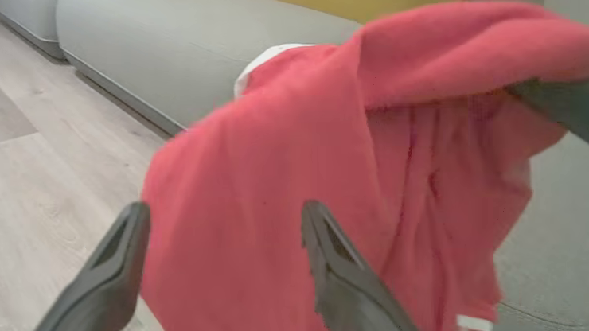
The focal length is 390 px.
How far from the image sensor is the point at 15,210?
2.699 ft

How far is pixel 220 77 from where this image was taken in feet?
2.806

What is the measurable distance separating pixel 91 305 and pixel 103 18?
1371 mm

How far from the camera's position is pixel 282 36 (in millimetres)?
951

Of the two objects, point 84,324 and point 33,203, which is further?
point 33,203

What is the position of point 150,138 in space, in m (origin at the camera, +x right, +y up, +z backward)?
(-0.453, 0.085, -1.166)

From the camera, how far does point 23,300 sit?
637 millimetres

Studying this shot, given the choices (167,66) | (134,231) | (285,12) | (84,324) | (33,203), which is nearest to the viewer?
(84,324)

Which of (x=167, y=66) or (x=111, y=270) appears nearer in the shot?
(x=111, y=270)

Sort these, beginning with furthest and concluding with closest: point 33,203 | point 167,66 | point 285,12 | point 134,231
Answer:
point 285,12
point 167,66
point 33,203
point 134,231

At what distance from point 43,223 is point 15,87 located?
0.908 metres

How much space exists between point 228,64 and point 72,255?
52.6cm

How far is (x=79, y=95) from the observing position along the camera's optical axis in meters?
1.378

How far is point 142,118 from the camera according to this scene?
127.4 cm

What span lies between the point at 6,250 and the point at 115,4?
83.7cm

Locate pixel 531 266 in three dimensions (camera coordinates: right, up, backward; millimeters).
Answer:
(213, -92, -382)

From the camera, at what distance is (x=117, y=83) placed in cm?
122.6

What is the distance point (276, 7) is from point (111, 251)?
3.921 ft

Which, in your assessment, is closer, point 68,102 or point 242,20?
point 242,20

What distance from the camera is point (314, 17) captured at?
1.138 meters

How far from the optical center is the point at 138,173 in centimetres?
99.9

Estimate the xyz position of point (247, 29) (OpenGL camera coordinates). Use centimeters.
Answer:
(-11.8, 34.0, -96.1)

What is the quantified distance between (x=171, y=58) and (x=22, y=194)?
1.673 ft
